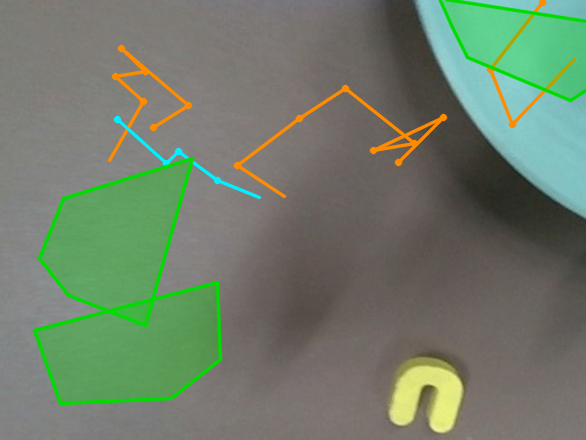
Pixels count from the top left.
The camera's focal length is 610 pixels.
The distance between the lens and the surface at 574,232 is 19.5 centimeters.
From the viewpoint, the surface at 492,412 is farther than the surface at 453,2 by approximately 3.4 centimeters.
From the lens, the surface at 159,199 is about 20.5 centimeters away.
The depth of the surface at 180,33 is 19.6 centimeters.
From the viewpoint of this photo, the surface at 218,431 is 21.8 centimeters away.
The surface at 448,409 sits 20.4 centimeters from the camera.
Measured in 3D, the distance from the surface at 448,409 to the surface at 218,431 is 8.3 centimeters.
